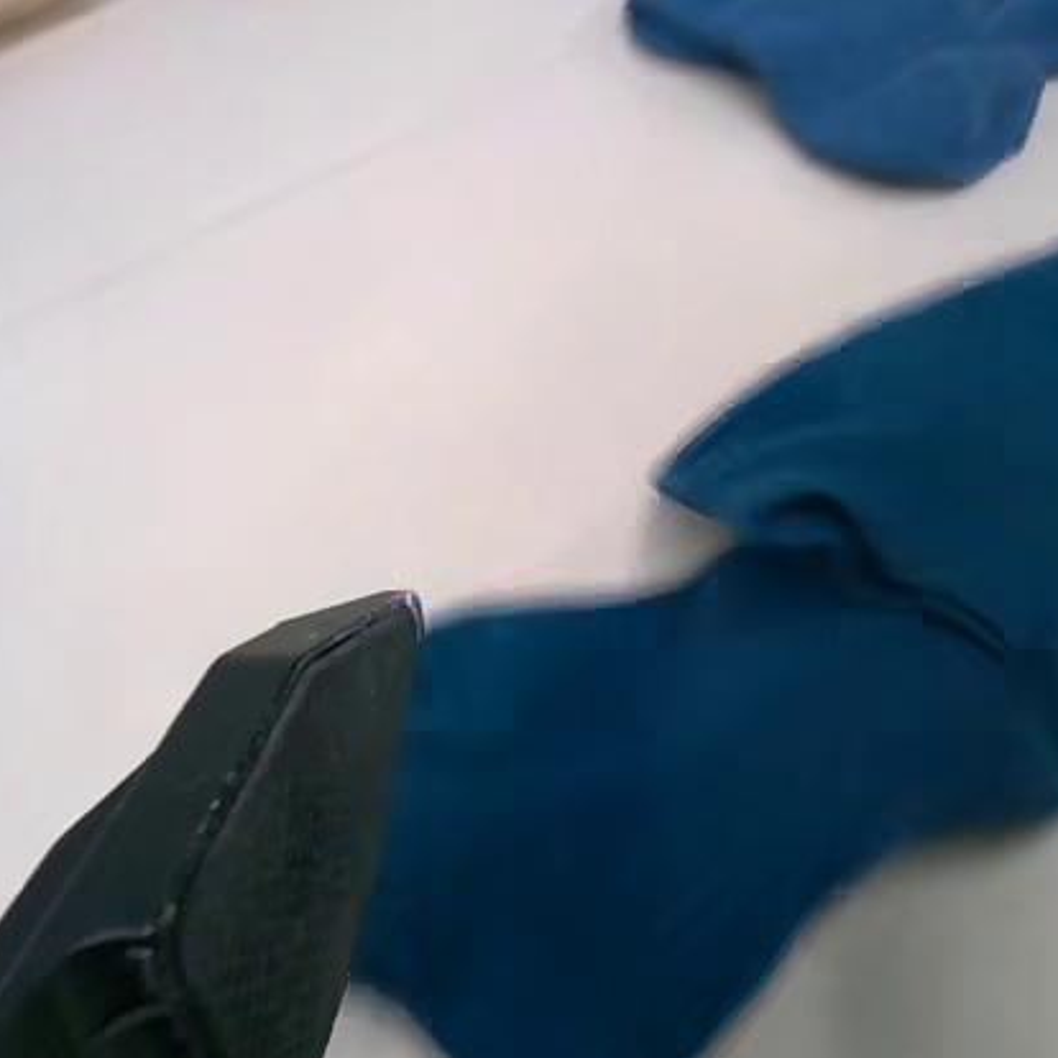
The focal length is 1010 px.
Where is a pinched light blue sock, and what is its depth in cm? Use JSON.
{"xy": [908, 67], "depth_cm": 29.5}
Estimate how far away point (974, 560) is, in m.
0.169
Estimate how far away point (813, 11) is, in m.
0.320
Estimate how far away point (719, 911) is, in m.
0.132
